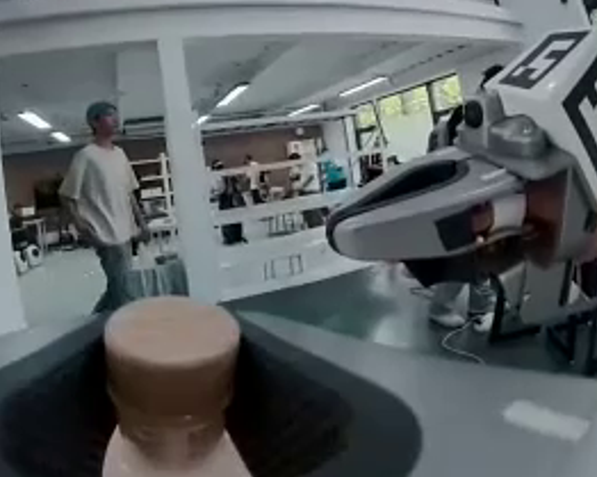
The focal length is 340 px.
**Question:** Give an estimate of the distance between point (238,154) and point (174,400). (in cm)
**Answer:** approx 556.6 cm

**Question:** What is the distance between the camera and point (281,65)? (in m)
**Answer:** Roughly 3.740 m from the viewpoint.

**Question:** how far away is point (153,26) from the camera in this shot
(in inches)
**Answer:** 88.1 in from the camera.

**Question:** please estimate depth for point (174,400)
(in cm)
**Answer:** Depth: 9.4 cm.

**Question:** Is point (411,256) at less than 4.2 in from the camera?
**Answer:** No.

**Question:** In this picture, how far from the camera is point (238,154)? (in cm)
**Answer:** About 541.1 cm from the camera.

